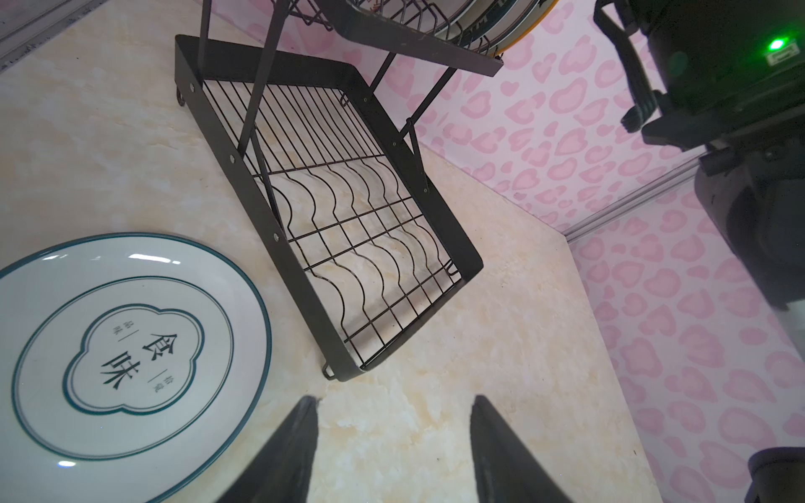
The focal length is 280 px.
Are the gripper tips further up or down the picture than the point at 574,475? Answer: up
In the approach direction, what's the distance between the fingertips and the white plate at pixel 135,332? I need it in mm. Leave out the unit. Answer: 124
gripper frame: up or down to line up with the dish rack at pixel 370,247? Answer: down
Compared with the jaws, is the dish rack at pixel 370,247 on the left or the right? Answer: left
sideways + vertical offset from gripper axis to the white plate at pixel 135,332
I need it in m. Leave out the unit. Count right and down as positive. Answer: [-0.213, 0.076]
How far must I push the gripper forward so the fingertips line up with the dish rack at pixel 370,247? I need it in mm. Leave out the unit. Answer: 318
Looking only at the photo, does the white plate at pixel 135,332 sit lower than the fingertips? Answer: no
